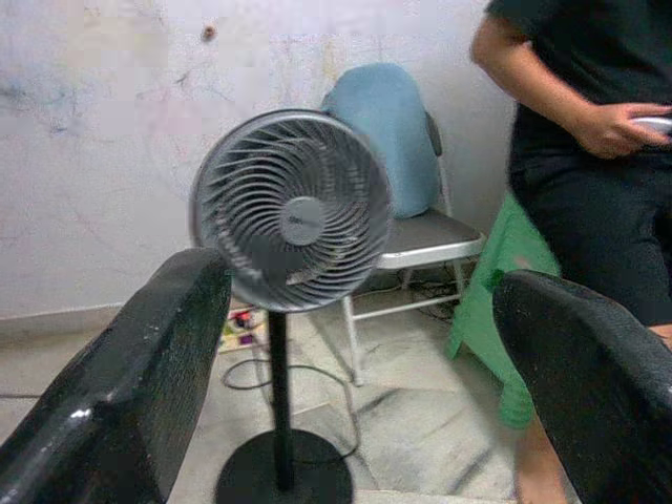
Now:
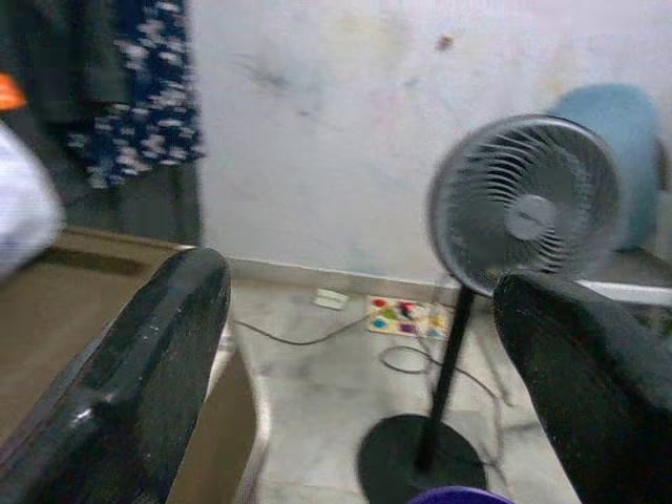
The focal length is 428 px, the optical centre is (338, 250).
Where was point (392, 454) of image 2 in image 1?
[247, 486]
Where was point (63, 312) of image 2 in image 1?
out of view
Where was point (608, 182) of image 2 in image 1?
[370, 168]
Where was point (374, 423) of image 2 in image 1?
[228, 458]
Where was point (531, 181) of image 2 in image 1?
[296, 181]
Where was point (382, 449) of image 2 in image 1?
[236, 486]
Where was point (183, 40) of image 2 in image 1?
out of view
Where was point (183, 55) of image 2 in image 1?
out of view
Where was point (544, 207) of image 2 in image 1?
[314, 207]
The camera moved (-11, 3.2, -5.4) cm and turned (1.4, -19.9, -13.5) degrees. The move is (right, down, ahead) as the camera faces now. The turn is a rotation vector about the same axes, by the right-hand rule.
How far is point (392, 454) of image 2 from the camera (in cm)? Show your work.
In image 1: (247, 486)
Lens distortion: small
With the camera's turn undone = (247, 486) rotated by (-1.4, 19.9, 13.5) degrees = (343, 481)
Shift in x = 343 - 392 = -49 px
Pixels from centre = 343 - 338 = 5 px
Depth = (focal length × move right - pixels from centre × move ahead) / shift = (428 × (-11) - 5 × (-5.4)) / (-49) = (-4708 - (-27)) / (-49) = -4681 / (-49) = 95.5 cm
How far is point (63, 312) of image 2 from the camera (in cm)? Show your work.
In image 1: out of view, so can't triangulate
Depth ≈ 30.2 cm
